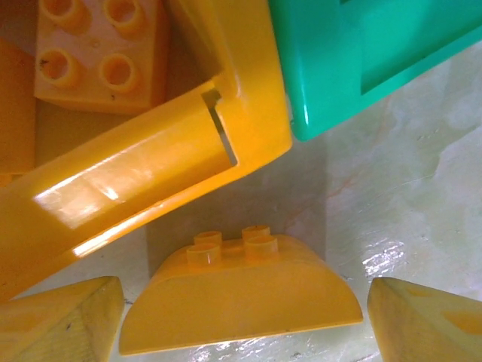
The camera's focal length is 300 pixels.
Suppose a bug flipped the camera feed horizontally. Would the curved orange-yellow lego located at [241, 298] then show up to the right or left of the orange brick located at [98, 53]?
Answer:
left
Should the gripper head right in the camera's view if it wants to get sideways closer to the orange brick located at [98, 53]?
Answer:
no
